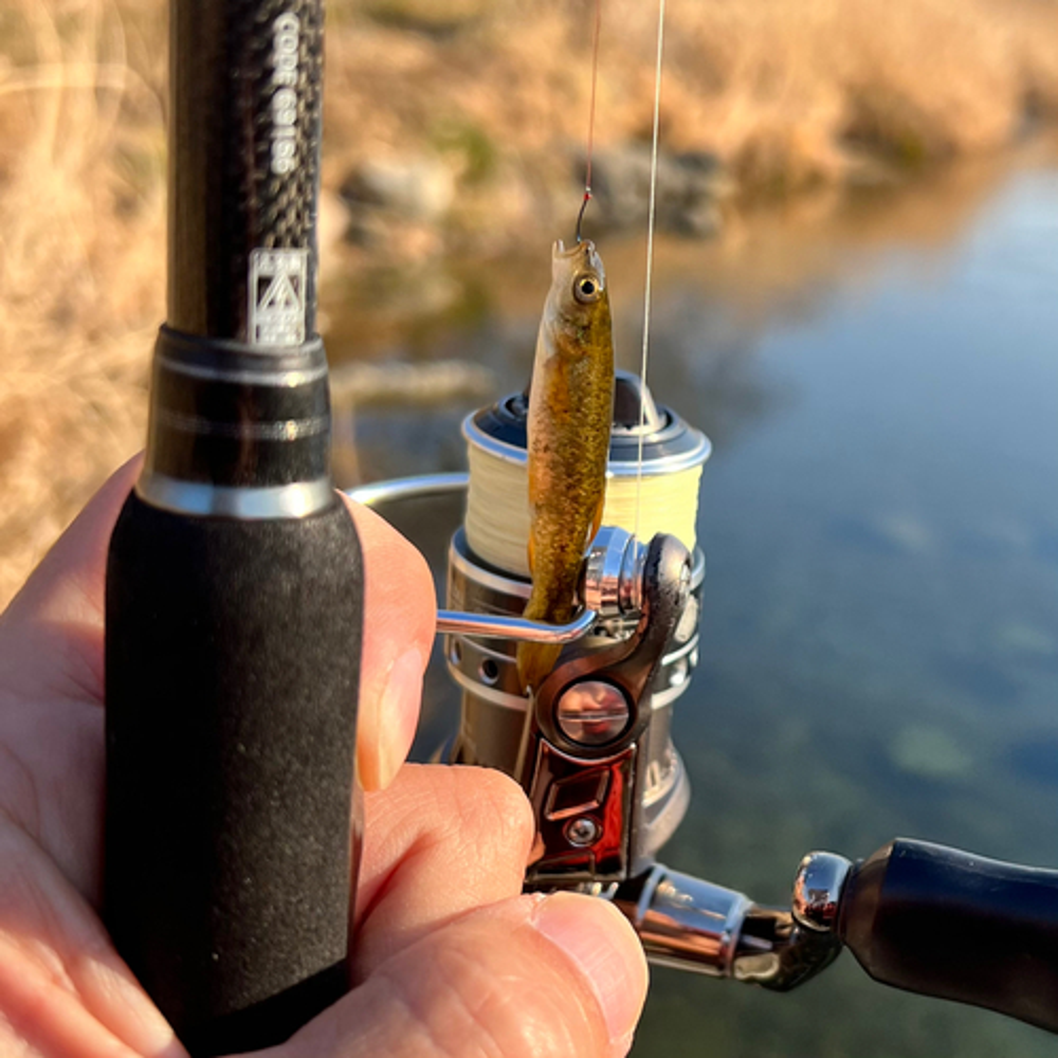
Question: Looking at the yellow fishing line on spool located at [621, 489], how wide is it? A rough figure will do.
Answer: 41 millimeters

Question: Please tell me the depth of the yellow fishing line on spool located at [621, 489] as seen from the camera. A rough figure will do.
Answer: 342 millimeters

